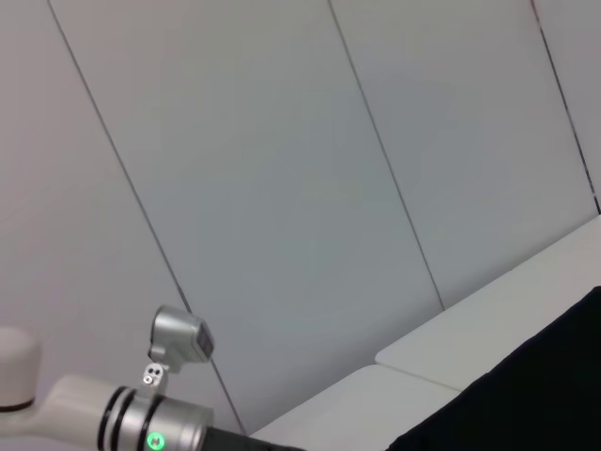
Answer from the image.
Please tell me whether the shirt at (x=535, y=395) or point (x=132, y=97) is farther from the camera.
(A) point (x=132, y=97) (B) the shirt at (x=535, y=395)

A

Quick one: depth of point (x=535, y=407)?
(A) 0.580 m (B) 0.153 m (C) 0.298 m

A

Point (x=408, y=25) vs point (x=115, y=421): how much deeper into the scene is the first?
(A) 0.469 m (B) 0.706 m

A

How far from the camera would you say point (x=558, y=391) is?
(A) 1.372 m (B) 2.092 m (C) 0.900 m (D) 0.590 m

D

What's the distance to point (x=220, y=173) from the camera position?
(A) 0.821 m (B) 0.460 m

A

Please determine how far apart the shirt at (x=535, y=395) and point (x=535, y=407) are.
(A) 0.096 m (B) 0.046 m (C) 0.022 m (D) 0.199 m

C

